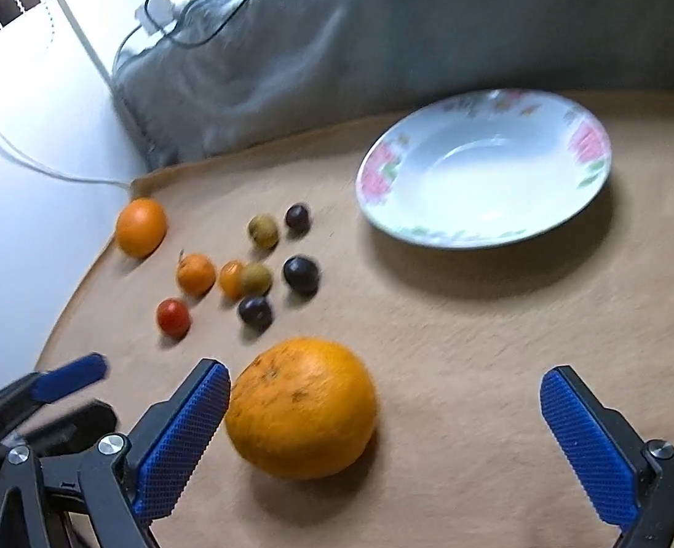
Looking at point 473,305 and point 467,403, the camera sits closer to point 467,403.
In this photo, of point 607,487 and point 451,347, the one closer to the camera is point 607,487.
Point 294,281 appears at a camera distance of 10.1 inches.
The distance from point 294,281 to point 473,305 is 4.7 inches.
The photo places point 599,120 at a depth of 9.1 inches.
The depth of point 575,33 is 8.3 inches.
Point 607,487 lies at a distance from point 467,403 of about 4.3 inches.
